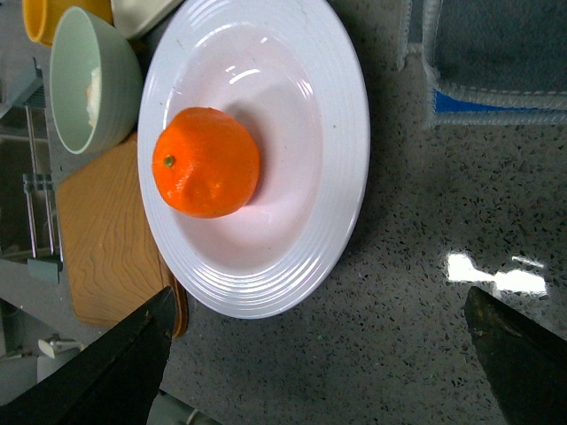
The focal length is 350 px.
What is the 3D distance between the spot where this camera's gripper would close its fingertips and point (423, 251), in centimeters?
10.6

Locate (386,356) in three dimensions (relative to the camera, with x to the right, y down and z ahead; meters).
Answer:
(0.059, 0.081, 0.203)

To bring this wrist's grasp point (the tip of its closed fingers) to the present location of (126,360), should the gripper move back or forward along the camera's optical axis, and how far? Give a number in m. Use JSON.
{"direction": "back", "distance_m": 0.026}

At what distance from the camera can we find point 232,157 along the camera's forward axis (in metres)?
0.222

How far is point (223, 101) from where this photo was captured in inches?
10.49

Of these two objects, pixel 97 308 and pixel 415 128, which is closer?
pixel 415 128

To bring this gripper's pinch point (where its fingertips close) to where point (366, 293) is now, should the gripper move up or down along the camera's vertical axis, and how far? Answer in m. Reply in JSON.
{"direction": "down", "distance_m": 0.023}

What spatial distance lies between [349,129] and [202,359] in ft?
0.844

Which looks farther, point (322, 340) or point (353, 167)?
point (322, 340)

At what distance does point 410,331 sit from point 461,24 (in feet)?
0.497

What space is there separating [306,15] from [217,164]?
9.6 cm

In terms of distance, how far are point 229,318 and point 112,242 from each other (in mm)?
203

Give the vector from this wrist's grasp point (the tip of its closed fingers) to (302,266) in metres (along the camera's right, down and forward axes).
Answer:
(0.003, 0.006, 0.101)

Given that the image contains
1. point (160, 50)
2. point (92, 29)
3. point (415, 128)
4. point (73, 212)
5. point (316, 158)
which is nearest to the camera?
point (415, 128)

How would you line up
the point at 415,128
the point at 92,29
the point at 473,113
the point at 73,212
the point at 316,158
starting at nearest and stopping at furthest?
the point at 473,113
the point at 415,128
the point at 316,158
the point at 92,29
the point at 73,212

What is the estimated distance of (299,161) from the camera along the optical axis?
0.743ft

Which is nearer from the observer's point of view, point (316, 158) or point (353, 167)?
point (353, 167)

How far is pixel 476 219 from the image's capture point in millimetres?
167

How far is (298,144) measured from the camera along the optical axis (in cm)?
22.6

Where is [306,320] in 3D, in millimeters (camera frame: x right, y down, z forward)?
(15, 71, 242)

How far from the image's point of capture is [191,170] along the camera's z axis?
0.216m

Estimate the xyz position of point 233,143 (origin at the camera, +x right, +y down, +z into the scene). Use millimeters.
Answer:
(-32, -46, 223)

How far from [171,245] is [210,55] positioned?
151 millimetres

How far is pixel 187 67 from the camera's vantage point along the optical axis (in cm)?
26.4

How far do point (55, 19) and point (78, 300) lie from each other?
14.30 inches

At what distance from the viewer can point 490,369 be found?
9.0cm

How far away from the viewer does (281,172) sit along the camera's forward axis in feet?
0.779
